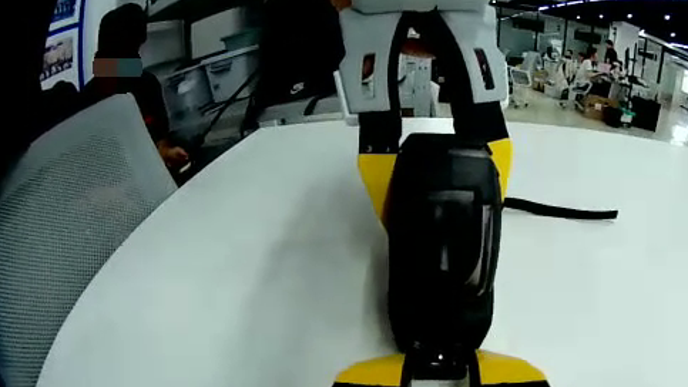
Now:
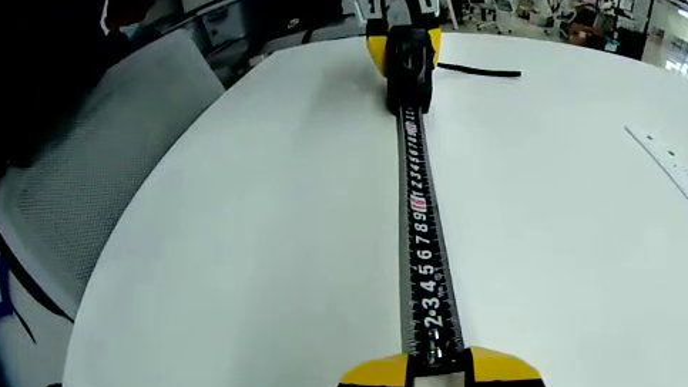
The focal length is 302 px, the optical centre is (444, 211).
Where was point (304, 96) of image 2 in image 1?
[257, 239]
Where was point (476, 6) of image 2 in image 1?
hidden
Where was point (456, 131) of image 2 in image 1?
out of view
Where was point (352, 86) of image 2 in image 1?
[339, 229]
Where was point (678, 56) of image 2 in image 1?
[687, 118]
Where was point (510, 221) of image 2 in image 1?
out of view
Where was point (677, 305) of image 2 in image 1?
out of view
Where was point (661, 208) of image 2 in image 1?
out of view
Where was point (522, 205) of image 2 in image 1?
out of view
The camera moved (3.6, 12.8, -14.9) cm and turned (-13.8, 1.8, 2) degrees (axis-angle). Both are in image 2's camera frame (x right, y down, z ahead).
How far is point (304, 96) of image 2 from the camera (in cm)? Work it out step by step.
Same point in image 1: (257, 239)
Lens distortion: too large to triangulate
Depth by eye ≈ 33.7 cm
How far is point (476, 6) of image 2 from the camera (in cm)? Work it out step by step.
Same point in image 1: hidden, so can't triangulate
Depth by eye ≈ 378.6 cm
